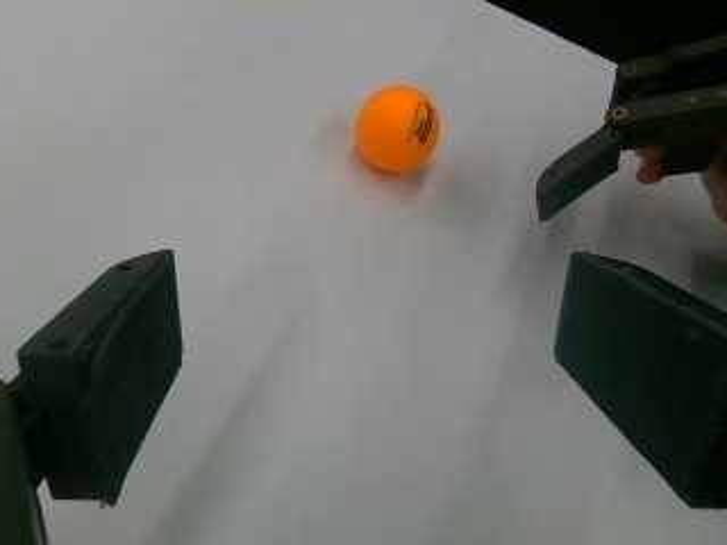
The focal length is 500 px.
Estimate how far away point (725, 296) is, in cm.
25.3
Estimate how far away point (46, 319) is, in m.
0.17
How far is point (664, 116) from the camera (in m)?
0.18
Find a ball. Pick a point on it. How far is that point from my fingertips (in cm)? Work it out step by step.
Where the fingertips would meet: at (362, 281), depth ≈ 11.2 cm
Ball: at (396, 128), depth ≈ 21.8 cm
Forward = object depth - fingertip depth = 21.8 - 11.2 = 10.6 cm
Right of the fingertips ≈ 2.5 cm
Down from the fingertips ≈ -6.6 cm
Total distance = √(forward² + right² + down²) = √(10.6² + 2.5² + (-6.6)²) = 12.7 cm
